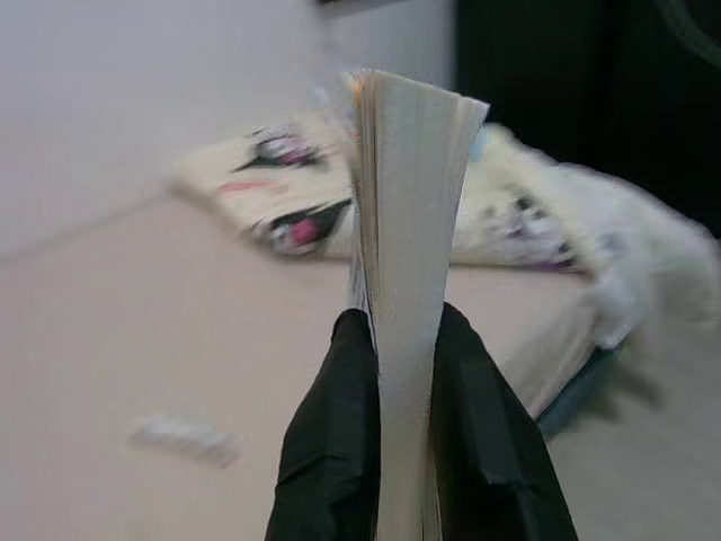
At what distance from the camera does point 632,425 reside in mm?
986

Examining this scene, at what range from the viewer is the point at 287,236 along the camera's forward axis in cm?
78.6

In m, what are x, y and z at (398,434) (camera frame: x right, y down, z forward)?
(0.006, 0.029, 0.081)

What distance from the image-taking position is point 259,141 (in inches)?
42.95

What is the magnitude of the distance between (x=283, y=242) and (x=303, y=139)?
41.4cm

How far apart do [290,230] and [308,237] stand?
0.04m

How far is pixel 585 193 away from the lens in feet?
2.43

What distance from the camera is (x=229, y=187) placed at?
0.93 m

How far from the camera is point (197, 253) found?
0.86m

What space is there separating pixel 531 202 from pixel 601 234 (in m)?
0.12

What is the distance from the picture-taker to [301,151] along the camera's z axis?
1070mm

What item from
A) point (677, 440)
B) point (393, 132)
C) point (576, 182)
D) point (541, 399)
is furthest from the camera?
point (677, 440)

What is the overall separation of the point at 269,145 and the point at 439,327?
106.5cm

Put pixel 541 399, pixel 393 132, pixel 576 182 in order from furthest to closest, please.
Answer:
pixel 576 182 > pixel 541 399 > pixel 393 132

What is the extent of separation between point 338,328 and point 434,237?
24 mm

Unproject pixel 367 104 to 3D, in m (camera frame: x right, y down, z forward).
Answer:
(0.000, -0.027, 0.076)

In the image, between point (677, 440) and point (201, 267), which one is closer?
point (201, 267)

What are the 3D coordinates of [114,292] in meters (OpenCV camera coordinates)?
(-0.432, 0.043, 0.789)

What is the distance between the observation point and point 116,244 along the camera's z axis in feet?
2.97

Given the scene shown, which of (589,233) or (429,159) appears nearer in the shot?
(429,159)

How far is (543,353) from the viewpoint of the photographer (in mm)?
646

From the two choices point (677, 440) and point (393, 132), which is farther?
point (677, 440)

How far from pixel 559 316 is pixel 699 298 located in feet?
0.94
